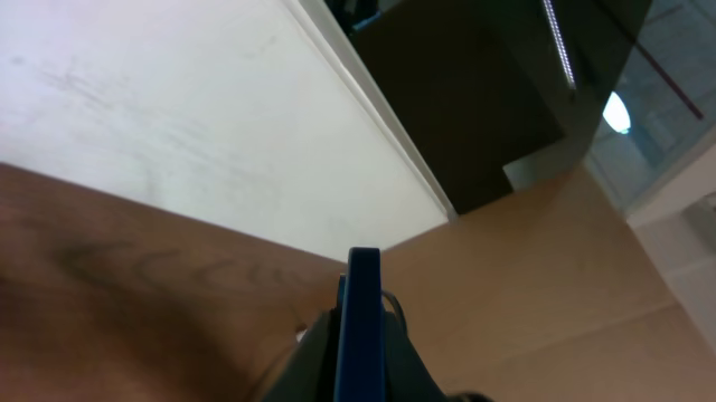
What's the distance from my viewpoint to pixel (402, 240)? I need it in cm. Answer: About 114.9 cm.
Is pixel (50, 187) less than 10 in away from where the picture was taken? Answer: No.
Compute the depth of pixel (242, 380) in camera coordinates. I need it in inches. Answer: About 22.7 in.
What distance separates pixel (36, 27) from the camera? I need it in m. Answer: About 0.293 m.
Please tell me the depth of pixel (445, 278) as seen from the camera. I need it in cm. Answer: About 106.8 cm.
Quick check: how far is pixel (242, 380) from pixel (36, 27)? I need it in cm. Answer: About 51.7 cm.
